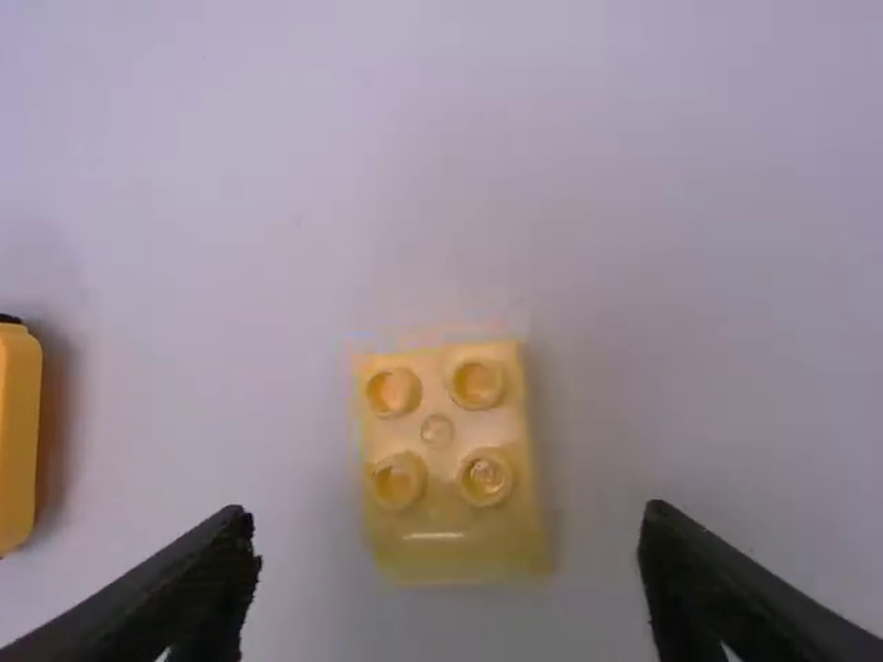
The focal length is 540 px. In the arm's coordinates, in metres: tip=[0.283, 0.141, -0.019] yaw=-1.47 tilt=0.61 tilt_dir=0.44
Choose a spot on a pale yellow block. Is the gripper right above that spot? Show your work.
Pale yellow block: pixel (444, 462)
Spot straight below the gripper: (448, 534)
Gap right in the picture ≈ -0.001 m
Gap up in the picture ≈ 0.013 m
Picture right, in the arm's axes = (cos(yaw), sin(yaw)) = (cos(-1.47), sin(-1.47)) = (0.101, -0.995)
Picture up, in the arm's axes = (-sin(yaw), cos(yaw)) = (0.995, 0.101)
Move = gap right × picture right + gap up × picture up = -0.001 × (0.101, -0.995) + 0.013 × (0.995, 0.101) = (0.013, 0.002) m
Goal = tip + move = (0.283, 0.141) + (0.013, 0.002) = (0.296, 0.143) m
Length of the move = √(0.013² + 0.002²) = 0.013 m
Lined up (within 0.02 m)? 0.013 < 0.02, so yes
